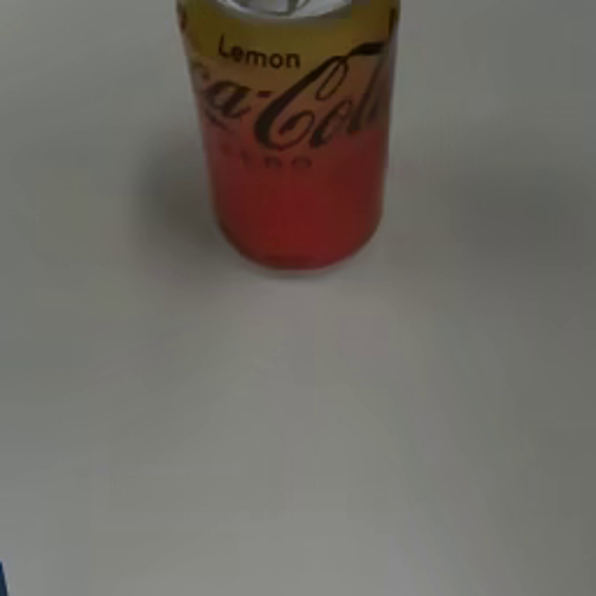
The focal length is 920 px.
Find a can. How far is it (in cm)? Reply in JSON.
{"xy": [287, 33], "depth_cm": 24.5}
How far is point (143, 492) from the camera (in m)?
0.30
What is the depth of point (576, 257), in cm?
34.9
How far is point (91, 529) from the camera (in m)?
0.30
